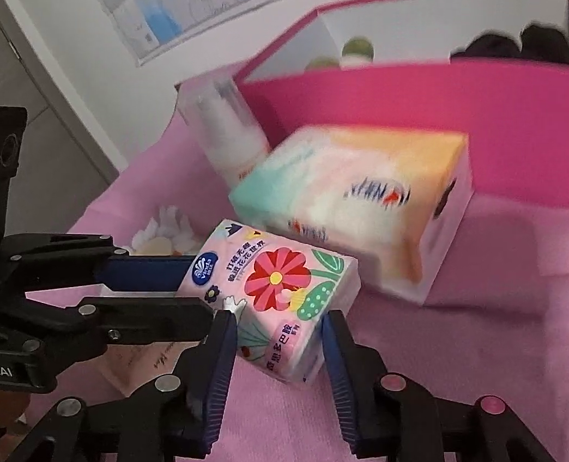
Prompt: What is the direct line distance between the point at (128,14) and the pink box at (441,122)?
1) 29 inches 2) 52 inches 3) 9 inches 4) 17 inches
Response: 1

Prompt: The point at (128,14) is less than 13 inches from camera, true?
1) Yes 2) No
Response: 2

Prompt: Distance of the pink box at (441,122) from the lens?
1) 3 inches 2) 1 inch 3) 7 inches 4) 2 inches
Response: 3

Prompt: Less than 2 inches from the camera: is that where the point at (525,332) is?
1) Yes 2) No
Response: 2

